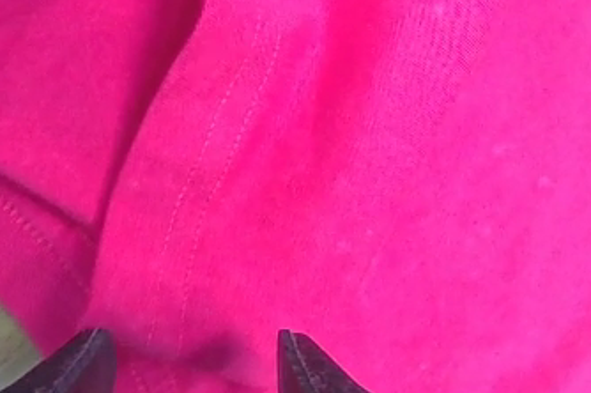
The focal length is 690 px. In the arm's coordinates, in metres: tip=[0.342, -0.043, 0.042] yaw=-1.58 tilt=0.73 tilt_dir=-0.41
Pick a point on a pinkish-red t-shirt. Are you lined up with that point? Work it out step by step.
Pinkish-red t-shirt: at (446, 153)
Where the gripper would land if it went straight down: (173, 322)
Gap right in the image ~ 0.084 m
Gap up in the image ~ 0.037 m
Image right, in the arm's axes = (cos(yaw), sin(yaw)) = (cos(-1.58), sin(-1.58)) = (-0.009, -1.000)
Image up, in the arm's axes = (-sin(yaw), cos(yaw)) = (1.000, -0.009)
Move = gap right * image right + gap up * image up = 0.084 * (-0.009, -1.000) + 0.037 * (1.000, -0.009) = (0.036, -0.084) m
New position = tip + move = (0.342, -0.043) + (0.036, -0.084) = (0.378, -0.127) m
Distance to move = sqrt(0.036**2 + (-0.084)**2) = 0.091 m
Lined up (within 0.02 m)? 0.091 >= 0.02, so no
